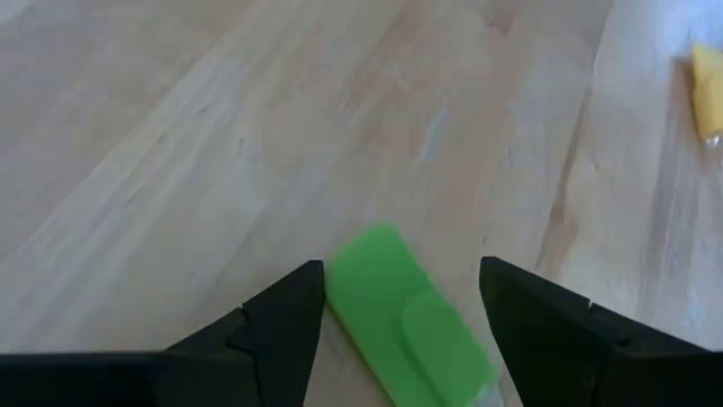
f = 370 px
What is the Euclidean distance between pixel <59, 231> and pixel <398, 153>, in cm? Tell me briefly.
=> The real-world distance between pixel <59, 231> and pixel <398, 153> is approximately 10.3 cm.
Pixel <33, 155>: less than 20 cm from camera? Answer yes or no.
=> yes
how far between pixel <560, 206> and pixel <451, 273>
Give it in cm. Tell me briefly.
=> From pixel <560, 206> to pixel <451, 273> it is 5.9 cm.
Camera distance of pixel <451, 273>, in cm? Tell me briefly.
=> Relative to the camera, pixel <451, 273> sits at a depth of 12.5 cm.
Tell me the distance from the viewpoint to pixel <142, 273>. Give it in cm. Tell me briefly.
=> From the lens, pixel <142, 273> is about 9.8 cm away.
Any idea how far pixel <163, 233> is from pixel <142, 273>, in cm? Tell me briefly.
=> Pixel <163, 233> and pixel <142, 273> are 1.2 cm apart.
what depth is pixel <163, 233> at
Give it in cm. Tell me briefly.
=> Pixel <163, 233> is at a depth of 10.3 cm.
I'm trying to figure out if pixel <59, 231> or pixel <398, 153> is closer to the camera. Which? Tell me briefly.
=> Between pixel <59, 231> and pixel <398, 153>, the lens is nearest to pixel <59, 231>.
